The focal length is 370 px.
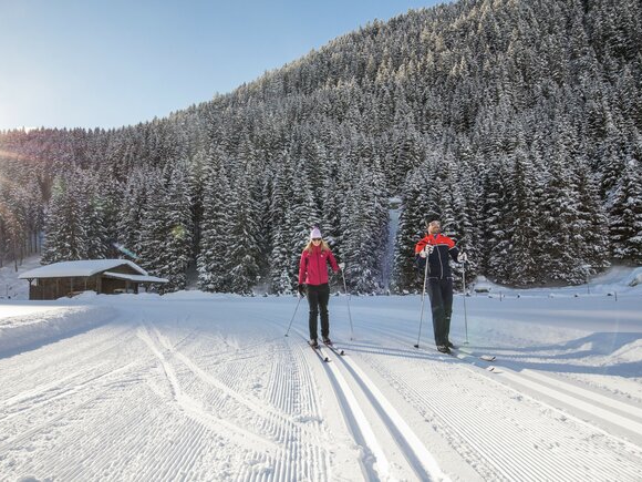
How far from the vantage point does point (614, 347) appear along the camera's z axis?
16.3 ft

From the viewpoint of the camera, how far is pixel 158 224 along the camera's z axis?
150ft

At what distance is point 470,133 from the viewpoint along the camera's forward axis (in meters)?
73.6

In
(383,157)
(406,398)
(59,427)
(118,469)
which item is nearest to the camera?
(118,469)

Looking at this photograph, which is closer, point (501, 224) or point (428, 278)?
point (428, 278)

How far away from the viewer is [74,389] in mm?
3566

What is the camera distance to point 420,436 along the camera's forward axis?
253 centimetres

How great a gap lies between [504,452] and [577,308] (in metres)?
7.71

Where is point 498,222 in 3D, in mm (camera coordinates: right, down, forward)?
(18404, -1971, 39401)

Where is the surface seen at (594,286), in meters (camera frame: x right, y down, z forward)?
(22.00, 3.64, 30.73)

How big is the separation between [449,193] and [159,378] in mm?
39502

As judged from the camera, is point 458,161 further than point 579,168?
Yes

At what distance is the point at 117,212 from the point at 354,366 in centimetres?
6497

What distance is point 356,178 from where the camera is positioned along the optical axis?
48.3 m

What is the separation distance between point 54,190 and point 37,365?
2677 inches

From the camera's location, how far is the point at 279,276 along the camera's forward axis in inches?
1587

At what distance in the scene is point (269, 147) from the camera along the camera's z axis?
71.1 metres

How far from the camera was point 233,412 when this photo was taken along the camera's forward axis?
2.98 metres

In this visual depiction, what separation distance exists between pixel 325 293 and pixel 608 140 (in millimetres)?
53426

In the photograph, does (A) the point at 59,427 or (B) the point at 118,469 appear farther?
(A) the point at 59,427

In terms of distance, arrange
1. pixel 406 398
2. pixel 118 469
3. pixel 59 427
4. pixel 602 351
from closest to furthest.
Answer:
pixel 118 469 < pixel 59 427 < pixel 406 398 < pixel 602 351

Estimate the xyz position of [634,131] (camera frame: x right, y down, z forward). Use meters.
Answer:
(36.47, -12.78, 44.59)

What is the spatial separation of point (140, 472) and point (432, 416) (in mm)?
2069
